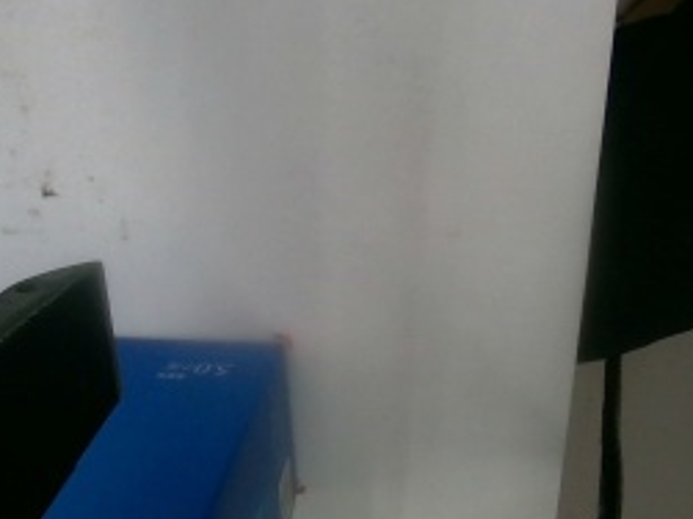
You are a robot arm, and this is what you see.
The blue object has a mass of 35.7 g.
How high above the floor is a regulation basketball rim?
A regulation basketball rim is 10 feet, or about 3.05 metres, above the floor.

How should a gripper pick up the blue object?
Gently, by two opposite sides

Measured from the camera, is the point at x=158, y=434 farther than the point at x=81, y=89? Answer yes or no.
No

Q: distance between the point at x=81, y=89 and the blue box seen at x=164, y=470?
Around 17.3 cm

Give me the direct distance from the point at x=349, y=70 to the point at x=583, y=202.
Around 11.9 cm

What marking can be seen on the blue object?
Small white lettering

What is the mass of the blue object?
The blue object has a mass of 35.7 g.

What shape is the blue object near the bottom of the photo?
A rectangular box

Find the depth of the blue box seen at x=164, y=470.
Around 21.7 cm

